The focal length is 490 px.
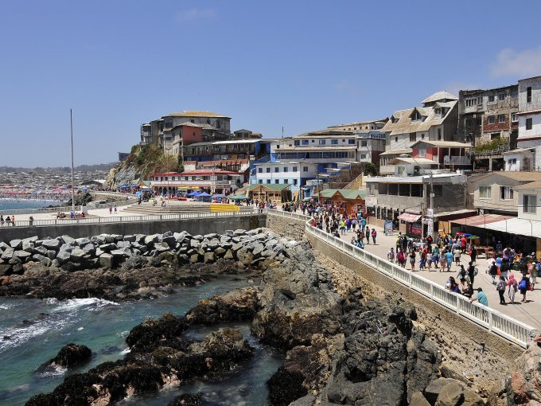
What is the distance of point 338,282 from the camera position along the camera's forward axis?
2787cm

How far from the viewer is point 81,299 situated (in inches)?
1151

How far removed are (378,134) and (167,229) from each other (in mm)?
35960

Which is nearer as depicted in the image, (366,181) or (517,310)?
(517,310)

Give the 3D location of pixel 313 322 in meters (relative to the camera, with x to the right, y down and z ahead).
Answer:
(1.91, 5.38, 21.88)

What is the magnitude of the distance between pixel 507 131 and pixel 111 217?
41440 mm

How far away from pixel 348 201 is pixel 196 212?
1592 centimetres

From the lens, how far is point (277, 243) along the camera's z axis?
4035 cm

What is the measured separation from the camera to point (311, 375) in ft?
57.4

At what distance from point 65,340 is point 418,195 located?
24.0 meters

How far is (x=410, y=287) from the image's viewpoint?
1838cm

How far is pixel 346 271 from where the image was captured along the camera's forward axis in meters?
26.6

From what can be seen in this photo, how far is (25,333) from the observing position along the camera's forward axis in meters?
23.1

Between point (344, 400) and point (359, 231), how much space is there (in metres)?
16.4

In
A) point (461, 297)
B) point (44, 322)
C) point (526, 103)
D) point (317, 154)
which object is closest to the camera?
point (461, 297)

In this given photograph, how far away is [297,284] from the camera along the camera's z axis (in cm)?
2754

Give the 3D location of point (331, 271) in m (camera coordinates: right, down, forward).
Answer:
(3.67, 4.10, 29.37)

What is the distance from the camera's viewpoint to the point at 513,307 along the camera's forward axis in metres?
15.5

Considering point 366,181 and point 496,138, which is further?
point 496,138

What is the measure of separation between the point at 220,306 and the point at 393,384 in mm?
12887

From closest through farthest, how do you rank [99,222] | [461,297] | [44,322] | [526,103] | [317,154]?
1. [461,297]
2. [44,322]
3. [526,103]
4. [99,222]
5. [317,154]

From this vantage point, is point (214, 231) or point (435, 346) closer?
point (435, 346)

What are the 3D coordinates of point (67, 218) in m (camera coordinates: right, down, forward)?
(-17.91, 1.37, 42.88)
